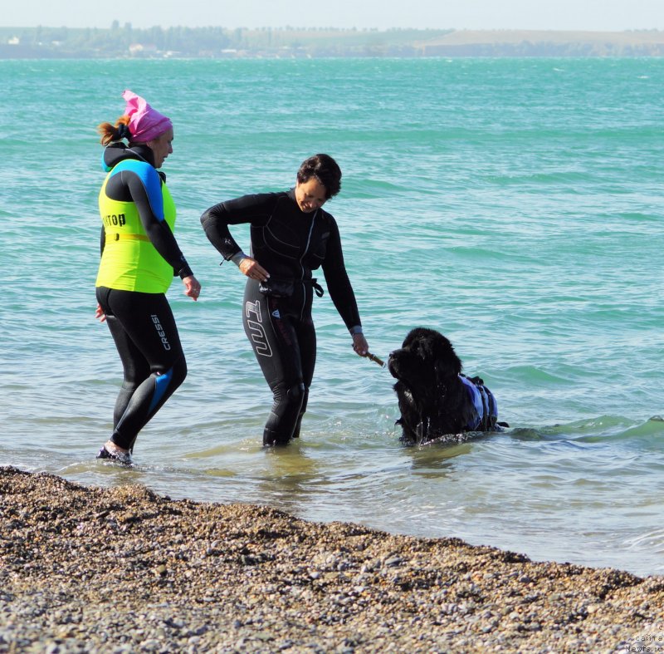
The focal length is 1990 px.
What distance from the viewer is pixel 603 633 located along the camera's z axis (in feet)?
20.2

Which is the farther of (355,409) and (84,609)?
(355,409)

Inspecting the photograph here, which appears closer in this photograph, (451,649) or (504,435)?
(451,649)

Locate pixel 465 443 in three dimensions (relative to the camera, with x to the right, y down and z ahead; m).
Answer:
(0.83, 0.73, 12.48)

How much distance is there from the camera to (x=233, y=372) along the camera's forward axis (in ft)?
53.8

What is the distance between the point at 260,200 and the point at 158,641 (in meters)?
5.26

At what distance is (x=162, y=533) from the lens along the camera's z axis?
7.85 meters

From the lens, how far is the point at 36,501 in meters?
8.42

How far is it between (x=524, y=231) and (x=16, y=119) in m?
44.1

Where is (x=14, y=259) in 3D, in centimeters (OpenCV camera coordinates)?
(-406, -86, 2550)

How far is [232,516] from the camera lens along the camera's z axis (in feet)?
27.7

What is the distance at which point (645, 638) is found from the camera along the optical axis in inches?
238

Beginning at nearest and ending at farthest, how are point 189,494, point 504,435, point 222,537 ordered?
point 222,537
point 189,494
point 504,435

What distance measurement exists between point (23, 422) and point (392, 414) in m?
2.86

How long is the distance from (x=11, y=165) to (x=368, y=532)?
38.4m

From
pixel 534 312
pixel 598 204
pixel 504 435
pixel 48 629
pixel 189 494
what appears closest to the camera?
pixel 48 629

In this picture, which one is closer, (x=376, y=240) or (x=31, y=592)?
(x=31, y=592)

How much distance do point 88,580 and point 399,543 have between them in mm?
1548

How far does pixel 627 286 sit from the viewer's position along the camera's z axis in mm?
24109

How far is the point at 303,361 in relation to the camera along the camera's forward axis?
11242mm

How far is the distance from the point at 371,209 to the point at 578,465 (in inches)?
965

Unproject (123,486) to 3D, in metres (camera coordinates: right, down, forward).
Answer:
(-0.98, 0.75, 9.40)

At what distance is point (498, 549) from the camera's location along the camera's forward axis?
795 cm
